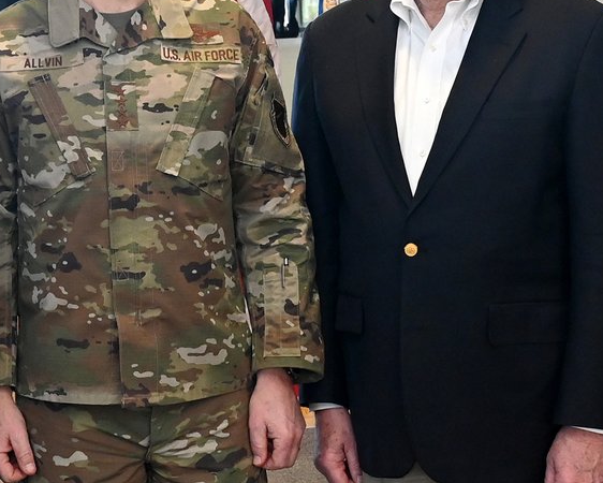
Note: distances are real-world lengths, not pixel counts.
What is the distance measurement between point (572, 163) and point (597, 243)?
118 millimetres

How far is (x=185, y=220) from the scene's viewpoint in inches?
75.9

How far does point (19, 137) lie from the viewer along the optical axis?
1.91 metres

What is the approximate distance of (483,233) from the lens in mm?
1837

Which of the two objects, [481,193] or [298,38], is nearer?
[481,193]

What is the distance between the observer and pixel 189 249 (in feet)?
6.34

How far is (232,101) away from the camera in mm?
1951

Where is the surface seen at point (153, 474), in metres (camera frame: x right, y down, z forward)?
(-0.23, 0.36, 1.97)

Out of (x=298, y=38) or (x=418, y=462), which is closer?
(x=418, y=462)

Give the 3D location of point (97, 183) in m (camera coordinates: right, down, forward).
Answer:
(-0.30, -0.09, 1.90)

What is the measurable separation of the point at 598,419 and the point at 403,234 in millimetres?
383

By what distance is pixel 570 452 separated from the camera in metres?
1.83

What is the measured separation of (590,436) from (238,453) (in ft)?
1.74

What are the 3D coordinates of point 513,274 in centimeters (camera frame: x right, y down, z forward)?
(31, 5, 185)

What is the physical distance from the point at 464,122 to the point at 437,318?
29 centimetres

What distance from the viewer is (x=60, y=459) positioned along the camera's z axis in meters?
1.92

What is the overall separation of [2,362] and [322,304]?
0.50 metres

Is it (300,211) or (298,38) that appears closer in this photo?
(300,211)

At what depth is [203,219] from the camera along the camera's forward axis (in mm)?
1947

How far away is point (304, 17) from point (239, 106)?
474 centimetres

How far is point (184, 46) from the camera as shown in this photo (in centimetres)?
193
